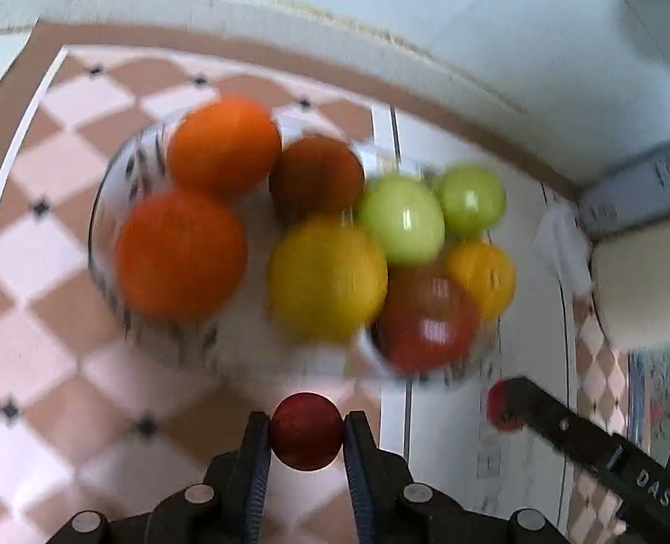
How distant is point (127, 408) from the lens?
16.7cm

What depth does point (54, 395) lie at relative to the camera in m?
0.15

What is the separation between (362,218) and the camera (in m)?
0.22

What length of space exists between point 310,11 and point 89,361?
11.87 inches

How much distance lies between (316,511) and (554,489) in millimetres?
275

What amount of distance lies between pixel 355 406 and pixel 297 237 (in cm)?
11.6

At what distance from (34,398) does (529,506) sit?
1.329ft

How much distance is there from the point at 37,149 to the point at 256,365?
202mm

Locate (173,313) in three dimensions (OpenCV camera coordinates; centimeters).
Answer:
(-7.2, 1.7, 15.6)

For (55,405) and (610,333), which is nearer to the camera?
(55,405)

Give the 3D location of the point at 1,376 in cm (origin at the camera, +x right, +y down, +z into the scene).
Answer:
(-18.1, 5.0, 13.8)

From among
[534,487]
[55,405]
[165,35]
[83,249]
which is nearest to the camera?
[55,405]

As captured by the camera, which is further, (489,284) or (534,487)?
(534,487)

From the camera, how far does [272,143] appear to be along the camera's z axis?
0.19m

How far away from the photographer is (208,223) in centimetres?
15.9

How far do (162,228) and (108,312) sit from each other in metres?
0.07

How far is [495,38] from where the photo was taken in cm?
27.3

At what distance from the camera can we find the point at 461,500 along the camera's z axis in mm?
240

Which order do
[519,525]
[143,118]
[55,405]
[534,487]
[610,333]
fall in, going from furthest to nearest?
[610,333], [534,487], [143,118], [55,405], [519,525]

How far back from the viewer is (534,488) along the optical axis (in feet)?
0.92

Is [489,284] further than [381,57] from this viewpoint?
No

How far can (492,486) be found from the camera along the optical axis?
0.845 ft

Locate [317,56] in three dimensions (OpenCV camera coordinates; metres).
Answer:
(-0.011, -0.196, 0.299)
